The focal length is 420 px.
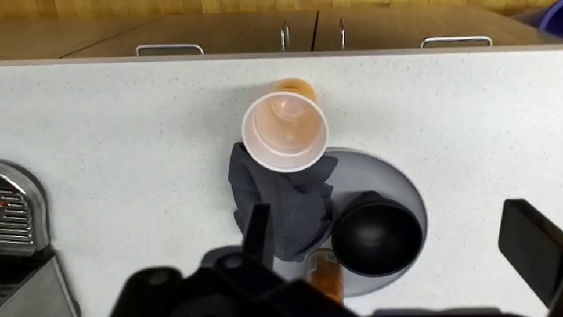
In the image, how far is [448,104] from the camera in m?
0.538

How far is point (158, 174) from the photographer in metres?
0.627

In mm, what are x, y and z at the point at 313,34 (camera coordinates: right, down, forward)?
(65, -252, 867)

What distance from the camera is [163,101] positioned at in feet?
1.897

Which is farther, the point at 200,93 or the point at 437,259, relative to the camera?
the point at 437,259

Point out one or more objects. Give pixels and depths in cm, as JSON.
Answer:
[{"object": "black bowl", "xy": [377, 238], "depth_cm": 59.2}, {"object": "round grey plate", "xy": [382, 176], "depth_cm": 58.8}, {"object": "dark grey cloth", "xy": [285, 211], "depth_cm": 52.3}, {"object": "orange can", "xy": [324, 273], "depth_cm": 60.1}]

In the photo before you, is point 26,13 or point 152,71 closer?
point 152,71

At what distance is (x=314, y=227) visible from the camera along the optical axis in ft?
1.849

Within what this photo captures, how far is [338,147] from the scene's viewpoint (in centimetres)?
58.0

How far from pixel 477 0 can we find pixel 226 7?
79.5 cm

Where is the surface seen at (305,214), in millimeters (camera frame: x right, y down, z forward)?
(31, 72, 541)

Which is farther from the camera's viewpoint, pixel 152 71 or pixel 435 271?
pixel 435 271

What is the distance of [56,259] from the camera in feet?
2.354

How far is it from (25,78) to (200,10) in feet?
2.923

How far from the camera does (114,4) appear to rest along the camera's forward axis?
4.606 feet

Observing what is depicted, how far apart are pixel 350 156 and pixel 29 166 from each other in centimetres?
46.7

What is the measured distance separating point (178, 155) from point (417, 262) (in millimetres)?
398

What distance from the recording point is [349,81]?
1.771 ft
